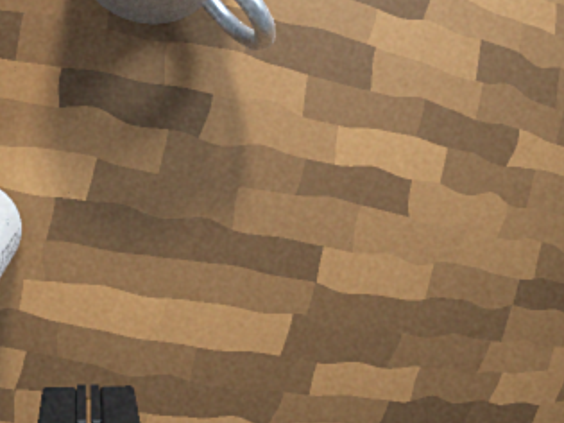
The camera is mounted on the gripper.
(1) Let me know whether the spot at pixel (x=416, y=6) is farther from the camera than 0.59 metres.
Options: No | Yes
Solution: No
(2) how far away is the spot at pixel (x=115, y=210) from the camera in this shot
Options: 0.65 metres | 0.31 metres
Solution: 0.31 metres
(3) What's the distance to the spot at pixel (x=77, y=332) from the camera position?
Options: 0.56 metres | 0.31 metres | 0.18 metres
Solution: 0.31 metres
